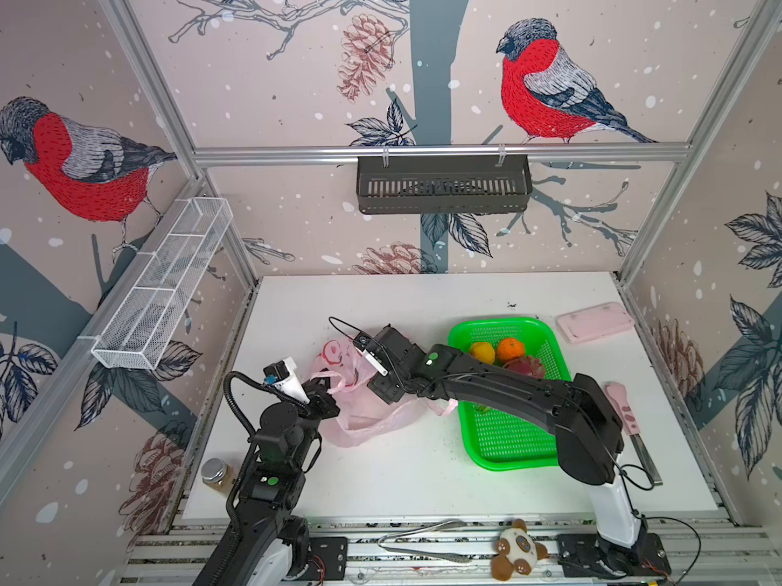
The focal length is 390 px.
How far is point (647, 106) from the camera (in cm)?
90.5
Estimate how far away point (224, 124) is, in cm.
92.2
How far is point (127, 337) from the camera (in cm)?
71.0
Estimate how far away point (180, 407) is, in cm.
93.2
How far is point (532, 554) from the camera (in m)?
0.724
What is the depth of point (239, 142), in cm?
96.1
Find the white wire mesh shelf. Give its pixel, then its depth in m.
(154, 297), 0.776 m
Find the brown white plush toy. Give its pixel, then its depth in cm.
(516, 551), 73.1 cm
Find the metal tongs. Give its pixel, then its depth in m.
(439, 524), 0.780 m
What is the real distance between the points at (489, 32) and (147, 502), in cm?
119.9
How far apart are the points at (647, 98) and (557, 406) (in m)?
0.799
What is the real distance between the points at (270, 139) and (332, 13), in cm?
31.0
